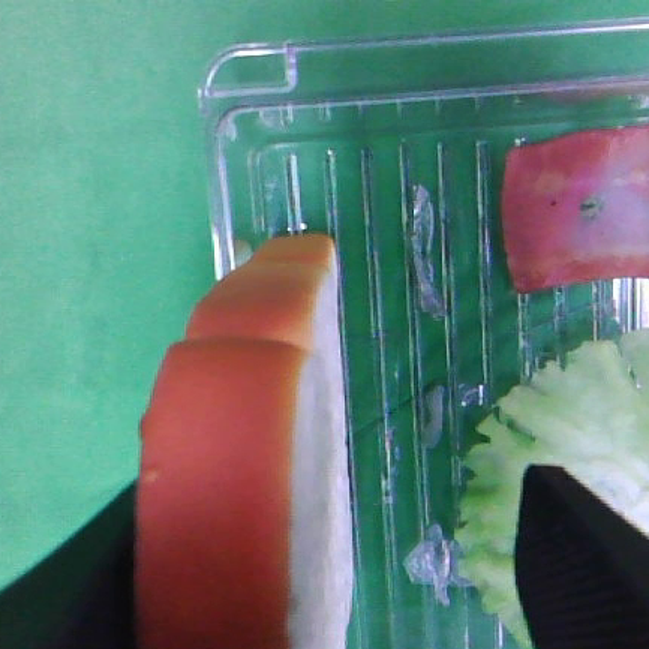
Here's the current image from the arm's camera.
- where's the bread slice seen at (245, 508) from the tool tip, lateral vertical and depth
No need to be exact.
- 12 millimeters to the left; 21 millimeters up; 27 millimeters back.
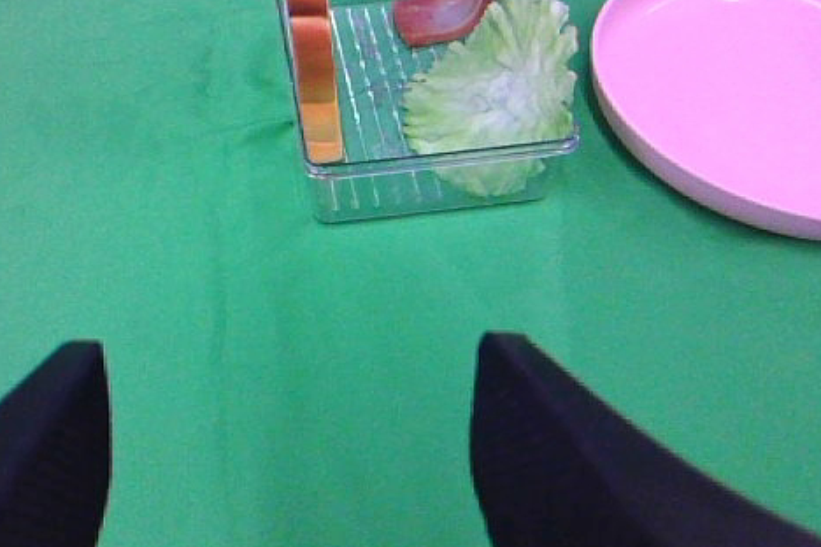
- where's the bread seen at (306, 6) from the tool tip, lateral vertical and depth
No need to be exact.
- 13 millimeters to the right; 5 millimeters up; 283 millimeters forward.
